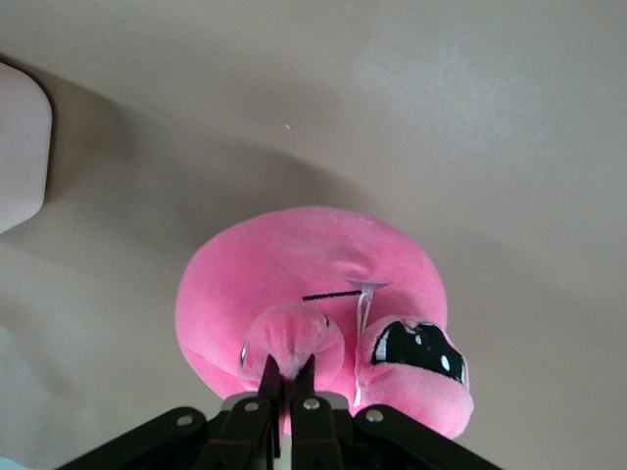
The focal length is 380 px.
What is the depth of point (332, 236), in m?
0.207
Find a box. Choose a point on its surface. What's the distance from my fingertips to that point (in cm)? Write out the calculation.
Where the fingertips would meet: pixel (291, 374), depth ≈ 16.4 cm
Box: pixel (20, 147), depth ≈ 41.1 cm
Ahead = object depth − fingertip depth = 41.1 − 16.4 = 24.7 cm
Right of the fingertips ≈ -31.3 cm
Down from the fingertips ≈ -15.7 cm
Distance = √(ahead² + right² + down²) = √(24.7² + (-31.3)² + (-15.7)²) = 42.9 cm
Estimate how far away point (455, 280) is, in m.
0.490
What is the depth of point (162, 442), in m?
0.099
